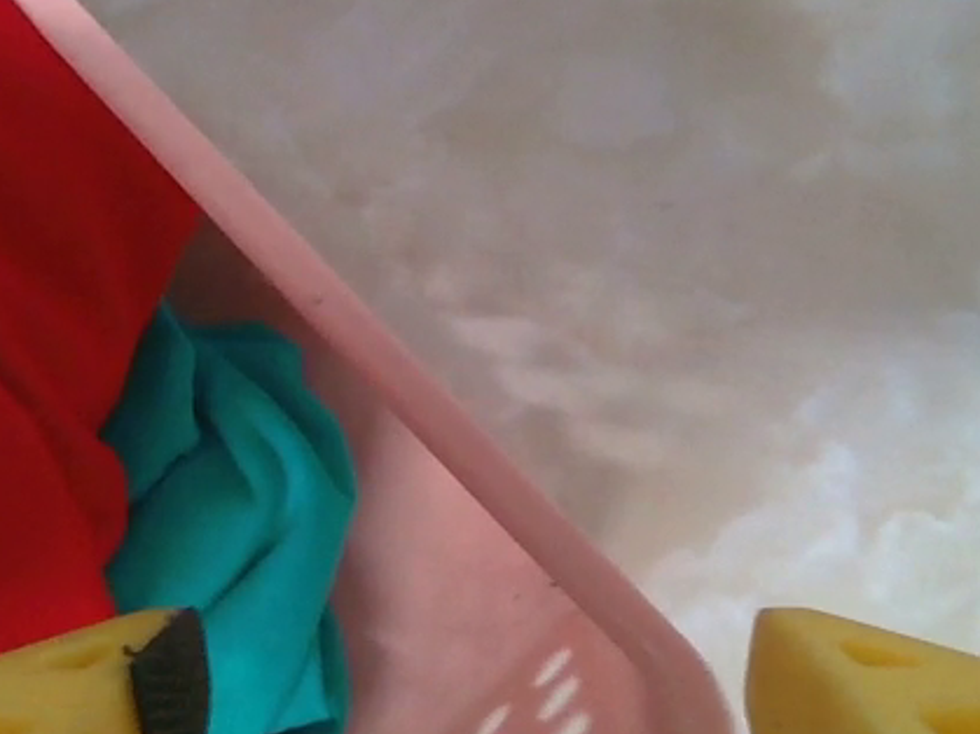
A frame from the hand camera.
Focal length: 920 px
State the distance between the gripper fingertips and the teal cloth at pixel [228, 482]. I need it in metres.
Around 0.080 m

